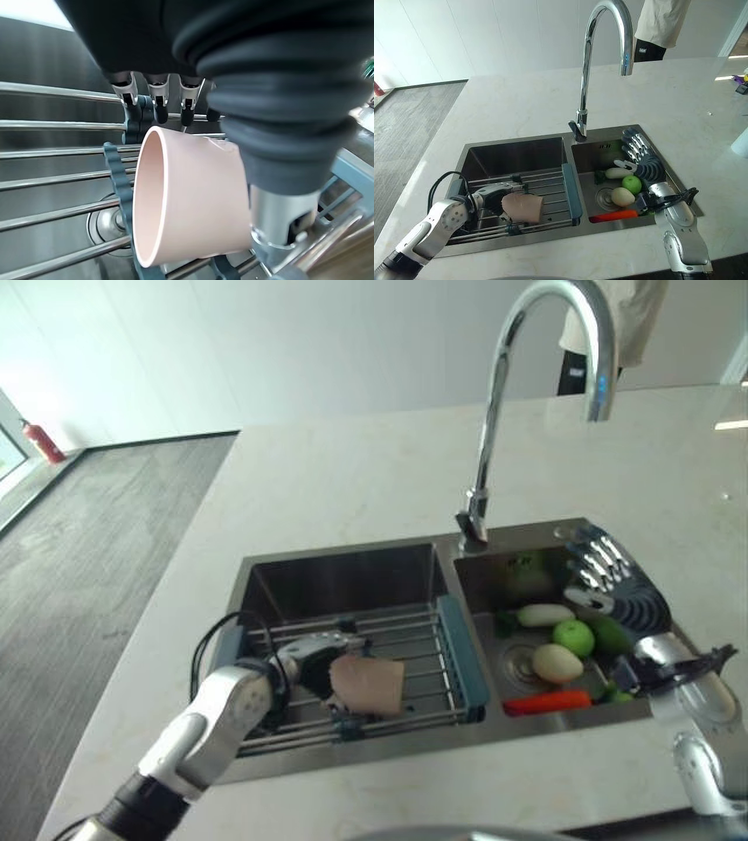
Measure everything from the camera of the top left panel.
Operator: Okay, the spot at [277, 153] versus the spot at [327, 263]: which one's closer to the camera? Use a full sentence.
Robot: Between the spot at [277, 153] and the spot at [327, 263], the one closer to the camera is the spot at [277, 153].
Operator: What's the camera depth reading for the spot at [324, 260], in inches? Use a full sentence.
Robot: Along the camera's viewing axis, the spot at [324, 260] is 5.4 in out.
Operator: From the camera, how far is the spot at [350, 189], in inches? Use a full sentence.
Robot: From the viewpoint of this photo, the spot at [350, 189] is 7.7 in away.
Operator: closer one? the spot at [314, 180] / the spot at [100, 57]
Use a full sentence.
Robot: Measured from the camera, the closer of the spot at [314, 180] and the spot at [100, 57] is the spot at [314, 180].
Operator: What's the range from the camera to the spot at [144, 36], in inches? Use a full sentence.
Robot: The estimated depth of the spot at [144, 36] from the camera is 2.6 in.
